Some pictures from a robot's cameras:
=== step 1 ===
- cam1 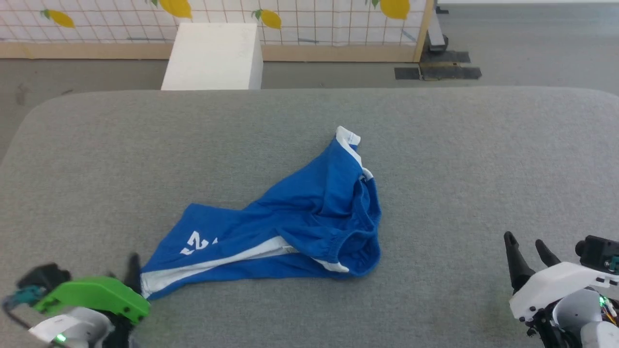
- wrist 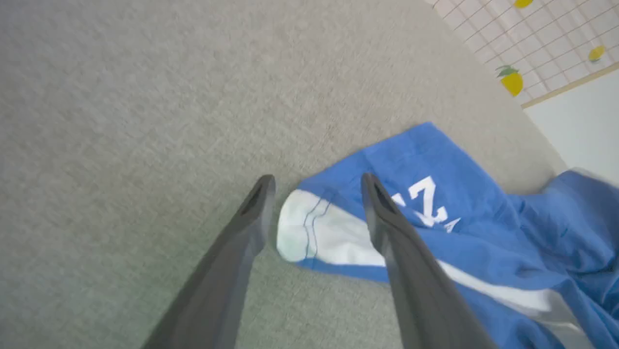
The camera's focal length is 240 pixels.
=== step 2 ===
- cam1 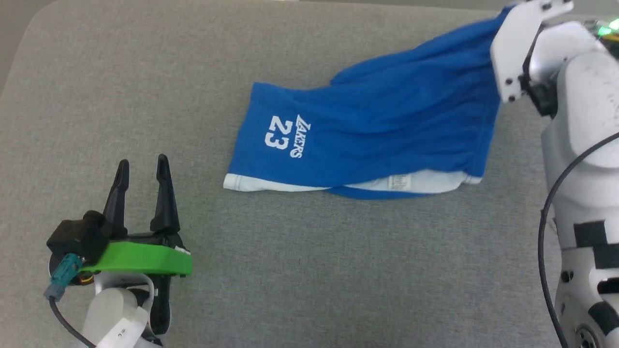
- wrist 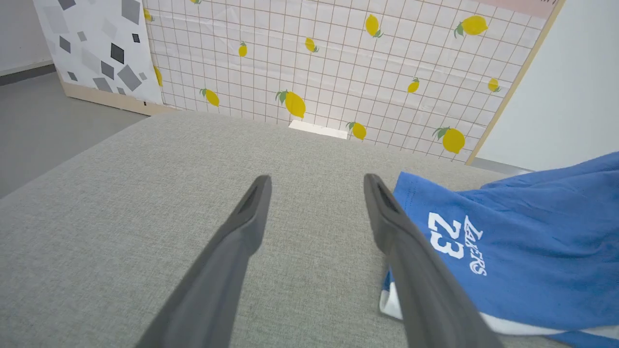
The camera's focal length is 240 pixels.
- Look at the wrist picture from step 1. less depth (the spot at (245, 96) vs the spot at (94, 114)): the spot at (94, 114)
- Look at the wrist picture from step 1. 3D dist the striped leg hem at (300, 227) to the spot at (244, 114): 69 mm
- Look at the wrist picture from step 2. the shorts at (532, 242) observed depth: 213 mm
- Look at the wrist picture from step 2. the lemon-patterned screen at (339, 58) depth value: 759 mm
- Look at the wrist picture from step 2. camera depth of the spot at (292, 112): 895 mm
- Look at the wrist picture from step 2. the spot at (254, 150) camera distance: 312 mm
